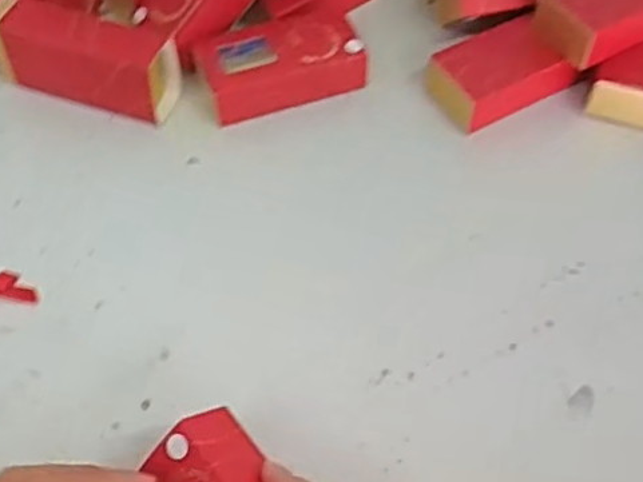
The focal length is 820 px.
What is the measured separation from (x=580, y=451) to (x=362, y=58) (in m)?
0.280

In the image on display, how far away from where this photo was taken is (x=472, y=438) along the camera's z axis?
0.420 metres

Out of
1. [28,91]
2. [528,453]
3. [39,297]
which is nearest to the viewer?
[528,453]

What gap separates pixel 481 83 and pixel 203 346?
241mm

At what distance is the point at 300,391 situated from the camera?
1.411 ft

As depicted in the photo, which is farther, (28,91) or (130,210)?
(28,91)

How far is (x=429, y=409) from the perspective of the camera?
16.86 inches

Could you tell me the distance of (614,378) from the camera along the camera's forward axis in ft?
1.442

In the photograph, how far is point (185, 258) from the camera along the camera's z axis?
480 millimetres

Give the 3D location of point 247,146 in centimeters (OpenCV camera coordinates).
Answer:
(-4.8, -6.2, 53.4)

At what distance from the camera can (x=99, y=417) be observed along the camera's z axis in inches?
16.65

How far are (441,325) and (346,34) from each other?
0.211m

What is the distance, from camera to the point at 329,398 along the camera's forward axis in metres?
0.428

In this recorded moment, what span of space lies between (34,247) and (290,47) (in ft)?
0.668

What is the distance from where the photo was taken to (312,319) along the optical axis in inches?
17.95

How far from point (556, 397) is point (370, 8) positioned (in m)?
0.314

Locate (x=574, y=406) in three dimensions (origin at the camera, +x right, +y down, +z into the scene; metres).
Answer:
(0.135, 0.089, 0.431)

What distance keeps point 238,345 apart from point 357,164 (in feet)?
0.488

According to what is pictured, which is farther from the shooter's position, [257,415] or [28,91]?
[28,91]

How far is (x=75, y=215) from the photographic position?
0.495m

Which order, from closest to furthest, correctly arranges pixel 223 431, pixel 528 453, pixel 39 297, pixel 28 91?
pixel 223 431 → pixel 528 453 → pixel 39 297 → pixel 28 91

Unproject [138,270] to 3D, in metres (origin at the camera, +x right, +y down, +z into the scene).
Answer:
(-0.105, 0.017, 0.474)
